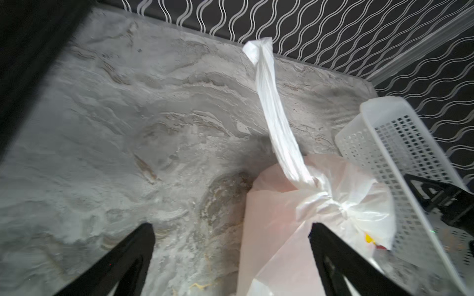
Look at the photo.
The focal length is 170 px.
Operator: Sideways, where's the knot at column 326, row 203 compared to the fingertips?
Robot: 10.1 cm right.
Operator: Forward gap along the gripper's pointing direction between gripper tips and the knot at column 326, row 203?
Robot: About 6.9 cm.
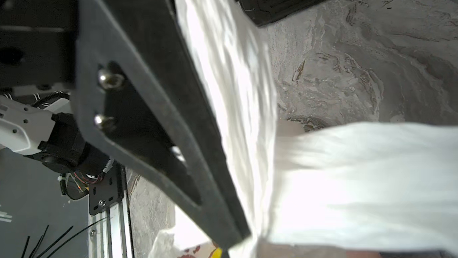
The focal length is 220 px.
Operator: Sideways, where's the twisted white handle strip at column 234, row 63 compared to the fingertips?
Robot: 0.3 cm left.
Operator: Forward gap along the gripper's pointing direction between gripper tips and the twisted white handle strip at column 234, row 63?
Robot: About 0.9 cm.
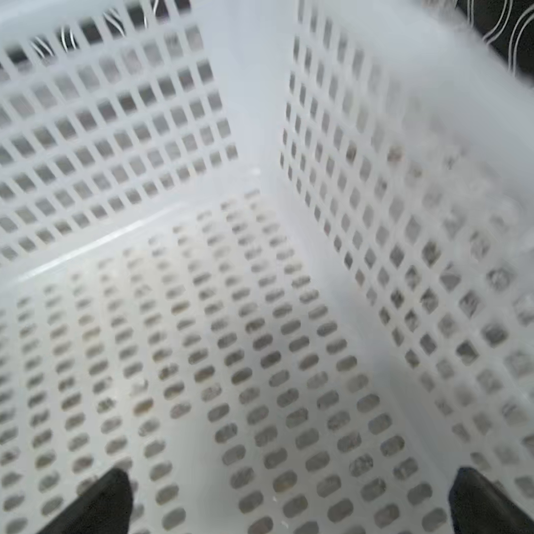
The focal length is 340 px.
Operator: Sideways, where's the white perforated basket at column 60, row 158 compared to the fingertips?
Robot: 14.1 cm left.
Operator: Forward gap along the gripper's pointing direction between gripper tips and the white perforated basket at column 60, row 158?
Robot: About 15.1 cm.
